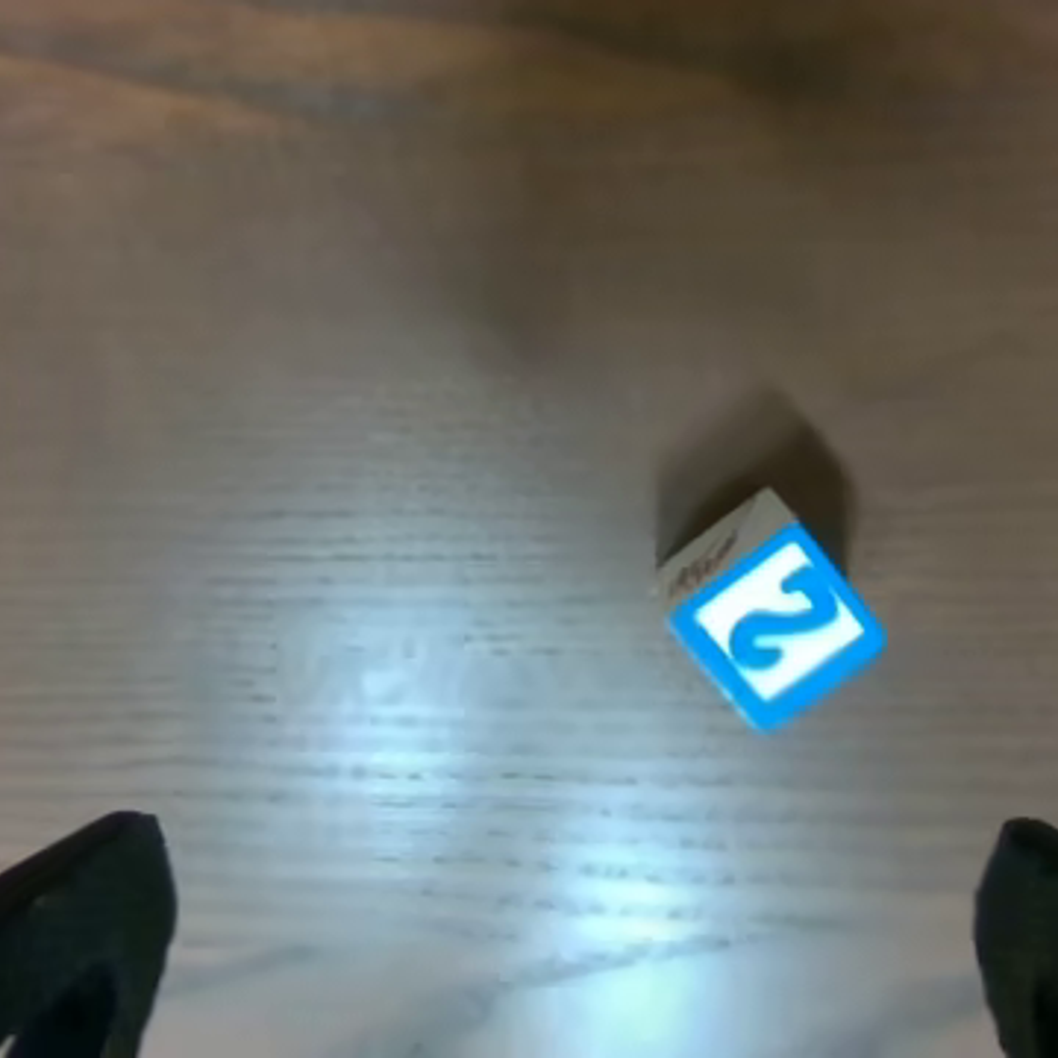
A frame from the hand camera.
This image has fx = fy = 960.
- Estimate the distance between the camera and the block at pixel (777, 630). (Unit: inches)
- It's roughly 6.7 inches from the lens.
- Looking at the picture, what's the actual width of the block at pixel (777, 630) (inches)?
- Looks like 1.2 inches.
